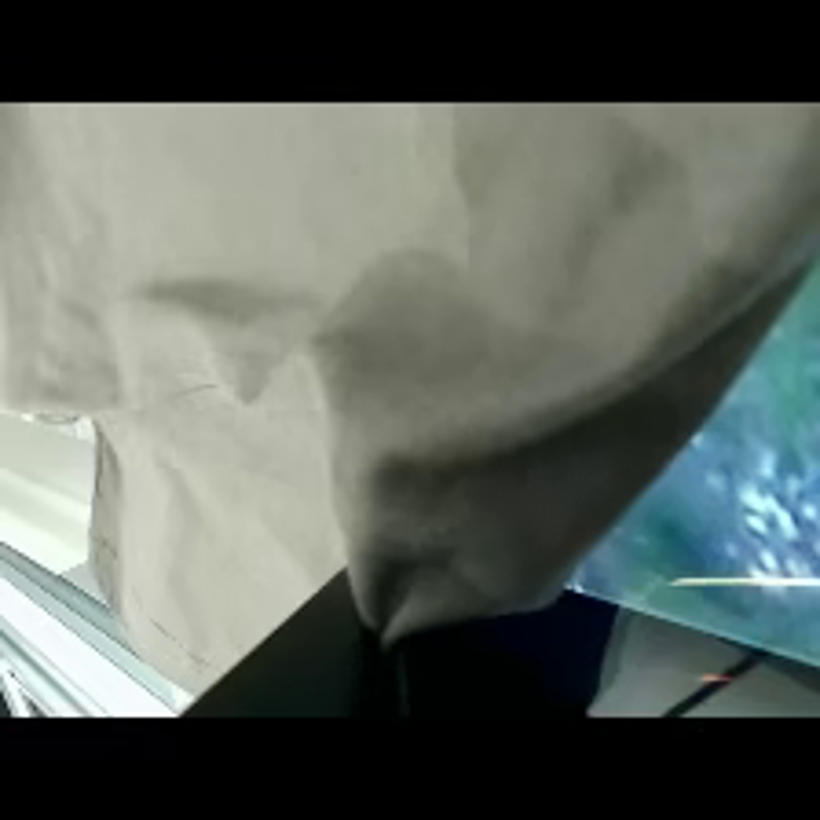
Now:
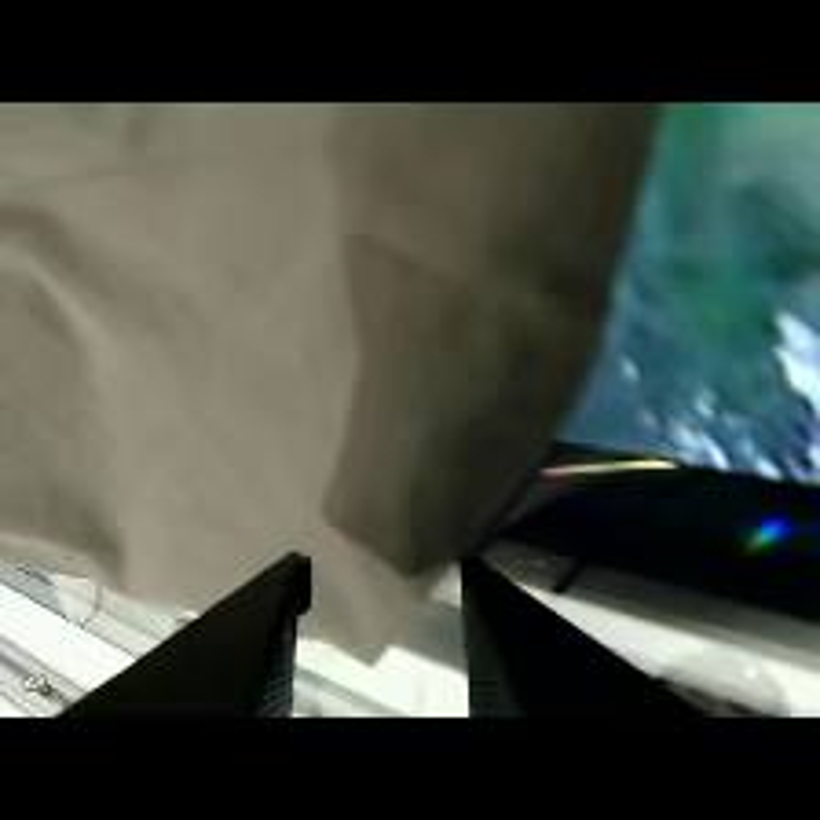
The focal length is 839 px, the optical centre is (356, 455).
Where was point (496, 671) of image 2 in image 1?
on the gripper
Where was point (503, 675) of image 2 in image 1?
on the gripper
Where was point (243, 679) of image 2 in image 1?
on the gripper
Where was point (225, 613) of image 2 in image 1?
on the gripper
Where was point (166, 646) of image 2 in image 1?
on the gripper
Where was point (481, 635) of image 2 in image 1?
on the gripper
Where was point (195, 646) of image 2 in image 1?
on the gripper
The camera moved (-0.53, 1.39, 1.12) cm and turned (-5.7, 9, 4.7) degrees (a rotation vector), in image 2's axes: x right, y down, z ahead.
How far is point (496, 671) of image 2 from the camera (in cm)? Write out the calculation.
Same point in image 1: it moves with the camera, so can't triangulate
Depth by eye ≈ 13.0 cm
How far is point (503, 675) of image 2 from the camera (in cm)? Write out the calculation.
Same point in image 1: it moves with the camera, so can't triangulate
Depth by eye ≈ 12.7 cm
